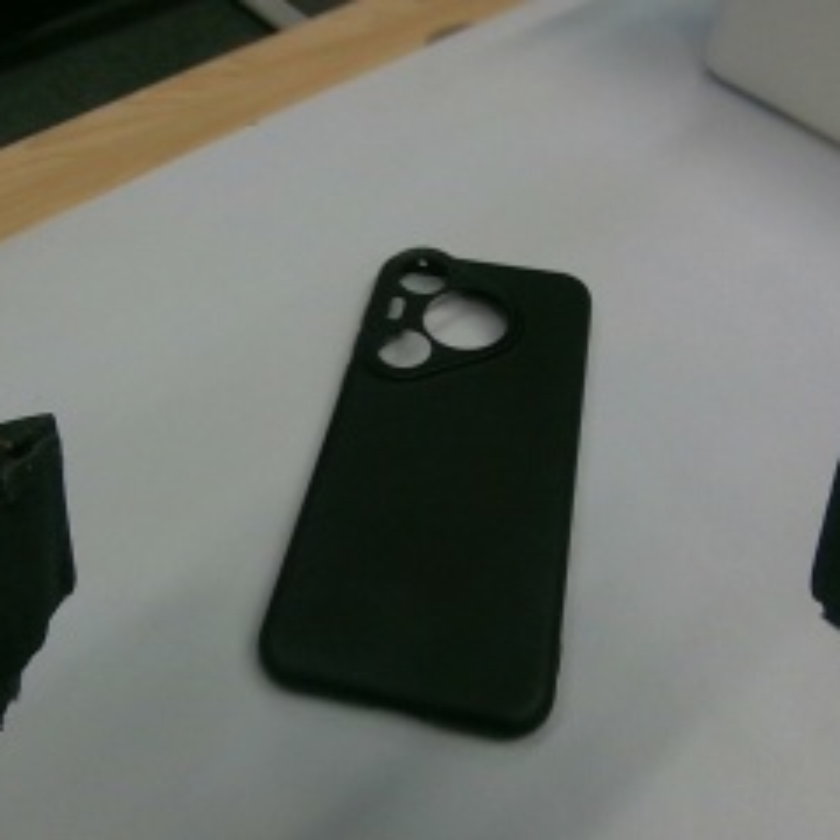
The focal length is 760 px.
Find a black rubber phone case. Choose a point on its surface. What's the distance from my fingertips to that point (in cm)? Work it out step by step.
Where the fingertips would meet: at (436, 471), depth ≈ 11.4 cm
Black rubber phone case: at (414, 610), depth ≈ 20.2 cm
Ahead = object depth - fingertip depth = 20.2 - 11.4 = 8.8 cm
Right of the fingertips ≈ 0.2 cm
Down from the fingertips ≈ 4.3 cm
Total distance = √(ahead² + right² + down²) = √(8.8² + 0.2² + 4.3²) = 9.8 cm
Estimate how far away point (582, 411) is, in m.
0.250
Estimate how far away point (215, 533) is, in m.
0.228
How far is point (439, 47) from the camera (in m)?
0.388
